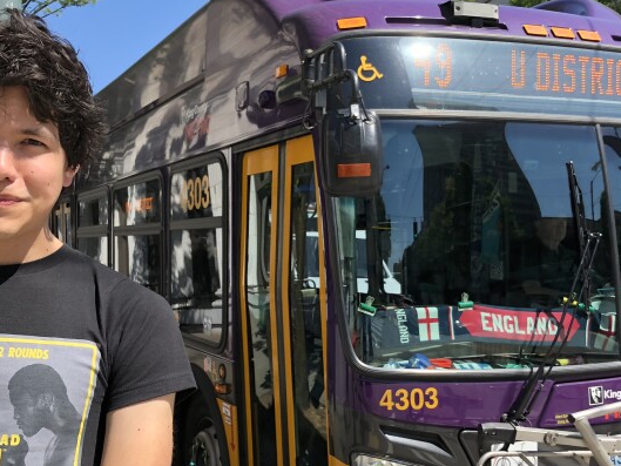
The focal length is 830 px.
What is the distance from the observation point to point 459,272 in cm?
353

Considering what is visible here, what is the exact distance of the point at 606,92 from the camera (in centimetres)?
392

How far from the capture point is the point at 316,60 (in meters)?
3.55

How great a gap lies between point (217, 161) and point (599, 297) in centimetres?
230

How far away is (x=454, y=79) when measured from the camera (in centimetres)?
367

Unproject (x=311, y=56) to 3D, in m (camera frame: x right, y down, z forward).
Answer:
(0.00, -0.74, 3.55)

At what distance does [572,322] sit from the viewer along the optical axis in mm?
3539

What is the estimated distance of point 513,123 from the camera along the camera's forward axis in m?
3.69

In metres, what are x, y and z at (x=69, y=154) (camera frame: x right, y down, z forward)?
(-0.52, -0.17, 1.78)

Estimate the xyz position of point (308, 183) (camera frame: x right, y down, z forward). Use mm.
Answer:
(-11, -227, 3841)

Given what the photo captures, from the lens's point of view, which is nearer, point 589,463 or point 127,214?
point 589,463

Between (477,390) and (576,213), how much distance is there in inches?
36.9

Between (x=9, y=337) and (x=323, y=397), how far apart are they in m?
2.29

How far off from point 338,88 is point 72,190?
221 inches

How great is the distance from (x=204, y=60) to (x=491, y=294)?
103 inches

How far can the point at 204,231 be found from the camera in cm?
509

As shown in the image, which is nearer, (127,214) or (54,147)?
(54,147)

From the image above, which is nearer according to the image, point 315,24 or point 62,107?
point 62,107

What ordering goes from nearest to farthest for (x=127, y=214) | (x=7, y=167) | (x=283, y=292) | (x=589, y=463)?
(x=7, y=167), (x=589, y=463), (x=283, y=292), (x=127, y=214)

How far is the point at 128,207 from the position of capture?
6.62m

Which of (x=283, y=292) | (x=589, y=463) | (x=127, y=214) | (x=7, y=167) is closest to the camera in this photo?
(x=7, y=167)

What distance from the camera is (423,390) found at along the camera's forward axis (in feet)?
10.9

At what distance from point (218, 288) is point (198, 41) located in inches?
65.3
